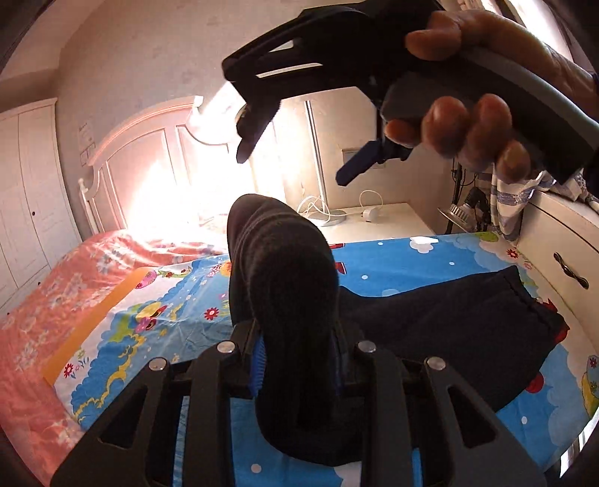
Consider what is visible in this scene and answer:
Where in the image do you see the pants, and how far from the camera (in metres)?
[285,285], 0.091 metres

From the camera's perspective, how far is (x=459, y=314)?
231 millimetres

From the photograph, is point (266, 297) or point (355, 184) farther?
point (355, 184)

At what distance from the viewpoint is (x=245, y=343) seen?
0.084 meters

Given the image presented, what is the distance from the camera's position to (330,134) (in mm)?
823

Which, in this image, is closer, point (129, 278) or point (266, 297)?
point (266, 297)

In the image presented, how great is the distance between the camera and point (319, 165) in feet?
2.653

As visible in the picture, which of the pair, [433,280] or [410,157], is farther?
[410,157]

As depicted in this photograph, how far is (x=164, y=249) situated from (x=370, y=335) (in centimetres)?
82.9

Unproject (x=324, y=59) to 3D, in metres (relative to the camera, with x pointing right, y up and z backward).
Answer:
(0.015, 0.106, -0.099)

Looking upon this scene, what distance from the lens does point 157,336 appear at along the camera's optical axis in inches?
15.18

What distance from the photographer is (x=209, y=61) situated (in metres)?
0.721

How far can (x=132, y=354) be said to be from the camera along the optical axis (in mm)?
342

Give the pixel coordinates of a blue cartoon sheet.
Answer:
(393, 259)

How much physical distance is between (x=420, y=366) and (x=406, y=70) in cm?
14.6

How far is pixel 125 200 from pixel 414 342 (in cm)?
147.0

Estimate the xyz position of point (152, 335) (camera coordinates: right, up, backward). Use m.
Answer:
(-0.309, -0.186, -0.393)

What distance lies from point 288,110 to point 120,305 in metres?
0.888

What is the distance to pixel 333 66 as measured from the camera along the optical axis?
104mm
